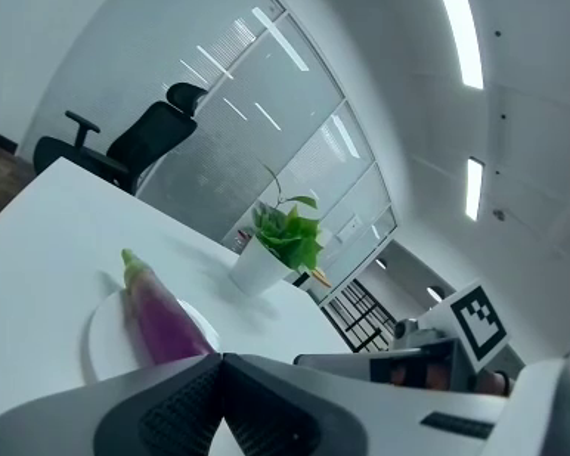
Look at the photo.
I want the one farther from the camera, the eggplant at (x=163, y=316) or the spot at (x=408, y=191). the spot at (x=408, y=191)
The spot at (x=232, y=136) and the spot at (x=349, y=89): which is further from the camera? the spot at (x=349, y=89)
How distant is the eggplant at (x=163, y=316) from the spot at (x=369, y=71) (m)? 3.09 meters
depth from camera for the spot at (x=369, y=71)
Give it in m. 2.36 meters
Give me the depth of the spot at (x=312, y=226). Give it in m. 0.42 meters
